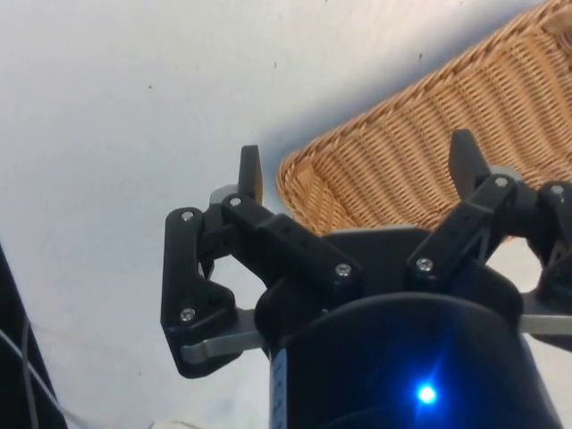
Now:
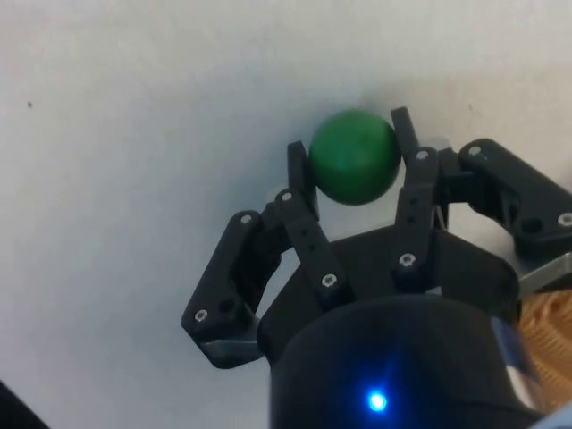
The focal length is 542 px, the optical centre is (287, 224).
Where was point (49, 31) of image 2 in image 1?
out of view
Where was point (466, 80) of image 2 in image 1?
out of view
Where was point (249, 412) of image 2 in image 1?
[171, 195]
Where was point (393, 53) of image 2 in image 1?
out of view
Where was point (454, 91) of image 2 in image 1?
out of view
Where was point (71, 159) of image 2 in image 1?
out of view
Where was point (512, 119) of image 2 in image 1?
out of view
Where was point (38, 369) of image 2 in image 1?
out of view
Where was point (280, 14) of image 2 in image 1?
out of view
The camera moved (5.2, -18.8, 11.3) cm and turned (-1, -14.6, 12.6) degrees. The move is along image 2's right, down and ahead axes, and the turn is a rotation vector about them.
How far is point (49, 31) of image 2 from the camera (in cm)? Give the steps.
In image 1: out of view, so can't triangulate
Depth ≈ 26.6 cm
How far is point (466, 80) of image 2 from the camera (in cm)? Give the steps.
In image 1: out of view, so can't triangulate
Depth ≈ 26.7 cm
